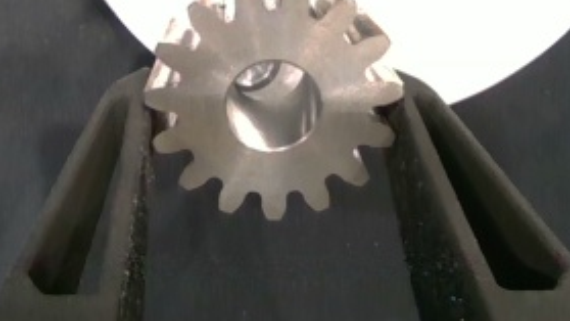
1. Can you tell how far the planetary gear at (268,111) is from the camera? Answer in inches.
4.5
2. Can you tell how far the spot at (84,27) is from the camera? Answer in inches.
6.3
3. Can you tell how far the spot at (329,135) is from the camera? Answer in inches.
4.3
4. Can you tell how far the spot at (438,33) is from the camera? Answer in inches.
6.2
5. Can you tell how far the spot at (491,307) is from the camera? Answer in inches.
3.1
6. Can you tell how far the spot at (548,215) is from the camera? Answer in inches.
7.1
